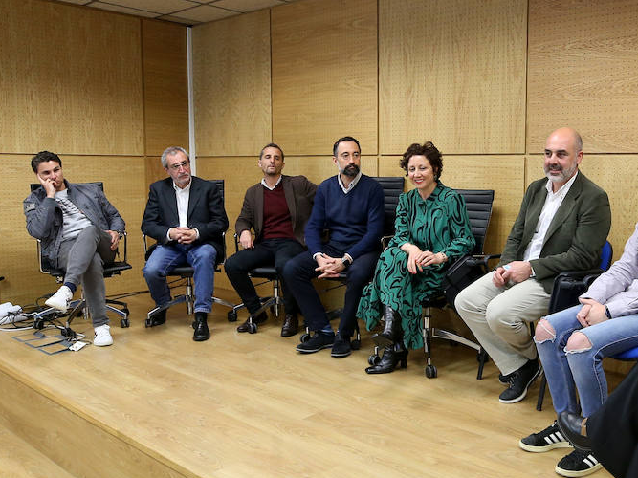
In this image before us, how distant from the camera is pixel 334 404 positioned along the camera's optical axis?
3127mm

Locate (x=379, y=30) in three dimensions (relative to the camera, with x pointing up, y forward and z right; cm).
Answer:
(151, 455, 45)

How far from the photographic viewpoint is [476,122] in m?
3.97

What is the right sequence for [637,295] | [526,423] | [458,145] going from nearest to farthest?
[637,295] → [526,423] → [458,145]

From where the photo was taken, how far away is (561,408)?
2.42 meters

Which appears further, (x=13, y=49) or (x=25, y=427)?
(x=13, y=49)

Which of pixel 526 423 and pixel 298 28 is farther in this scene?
pixel 298 28

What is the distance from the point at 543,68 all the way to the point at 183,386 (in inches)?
106

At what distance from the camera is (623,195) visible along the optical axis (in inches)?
128

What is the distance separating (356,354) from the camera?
13.1 ft

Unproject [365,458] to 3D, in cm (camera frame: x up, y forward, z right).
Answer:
(-86, 253, 20)

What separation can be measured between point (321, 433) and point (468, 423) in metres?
0.65

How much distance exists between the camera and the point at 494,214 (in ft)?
12.9

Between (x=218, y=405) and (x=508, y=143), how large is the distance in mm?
2227

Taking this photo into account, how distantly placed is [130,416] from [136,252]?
3087mm

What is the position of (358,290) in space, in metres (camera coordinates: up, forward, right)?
(-0.31, 3.87, 0.26)

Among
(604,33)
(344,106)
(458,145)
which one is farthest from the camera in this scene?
(344,106)

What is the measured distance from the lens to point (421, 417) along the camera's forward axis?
2907 millimetres

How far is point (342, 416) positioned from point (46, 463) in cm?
157

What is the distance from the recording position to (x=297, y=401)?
10.5 ft

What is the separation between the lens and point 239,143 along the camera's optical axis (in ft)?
19.3

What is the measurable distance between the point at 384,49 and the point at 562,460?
125 inches
